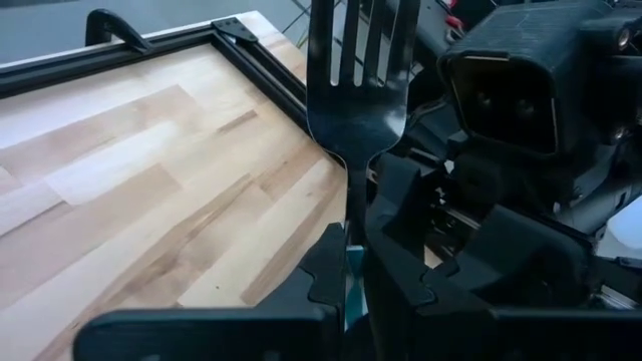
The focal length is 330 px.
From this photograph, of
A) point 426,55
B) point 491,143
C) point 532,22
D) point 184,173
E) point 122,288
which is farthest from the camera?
point 426,55

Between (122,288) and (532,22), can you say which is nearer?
(532,22)

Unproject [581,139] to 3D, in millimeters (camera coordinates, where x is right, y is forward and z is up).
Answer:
(94, 117, 16)

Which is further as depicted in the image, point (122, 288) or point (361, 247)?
point (122, 288)

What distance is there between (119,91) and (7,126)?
4.67 inches

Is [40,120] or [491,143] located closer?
[491,143]

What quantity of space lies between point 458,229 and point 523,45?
0.268ft

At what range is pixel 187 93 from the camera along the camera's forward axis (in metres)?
0.46

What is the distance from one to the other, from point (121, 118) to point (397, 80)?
0.38 metres

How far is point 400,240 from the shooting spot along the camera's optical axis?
0.15 m

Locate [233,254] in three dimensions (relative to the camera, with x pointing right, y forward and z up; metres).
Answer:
(-0.103, 0.369, -0.080)

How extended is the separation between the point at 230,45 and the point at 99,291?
1.368 ft

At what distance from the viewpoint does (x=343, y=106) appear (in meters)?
0.11

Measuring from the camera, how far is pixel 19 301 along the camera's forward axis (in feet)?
0.84

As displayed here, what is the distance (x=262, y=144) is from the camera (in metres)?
0.48

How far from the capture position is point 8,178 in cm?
29.5

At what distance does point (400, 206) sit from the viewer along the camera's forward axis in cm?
14.5

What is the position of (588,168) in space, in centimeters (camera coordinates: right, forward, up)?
(10.5, 12.7, 0.6)

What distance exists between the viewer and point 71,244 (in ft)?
0.96

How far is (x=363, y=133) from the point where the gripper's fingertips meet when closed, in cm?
3.6

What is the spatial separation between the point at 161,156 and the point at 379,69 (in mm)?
346

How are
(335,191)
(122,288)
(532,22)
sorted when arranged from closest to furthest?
(532,22) → (122,288) → (335,191)

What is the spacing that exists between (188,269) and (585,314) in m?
0.35

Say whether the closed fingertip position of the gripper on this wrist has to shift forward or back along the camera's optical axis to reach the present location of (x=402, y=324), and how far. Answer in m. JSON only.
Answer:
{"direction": "back", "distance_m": 0.050}

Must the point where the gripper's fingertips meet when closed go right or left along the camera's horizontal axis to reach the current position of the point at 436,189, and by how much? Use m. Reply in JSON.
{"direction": "right", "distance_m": 0.046}

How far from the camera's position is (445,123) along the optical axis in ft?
1.78

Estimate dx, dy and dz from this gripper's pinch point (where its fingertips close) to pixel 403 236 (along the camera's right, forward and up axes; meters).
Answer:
(0.027, 0.041, -0.005)
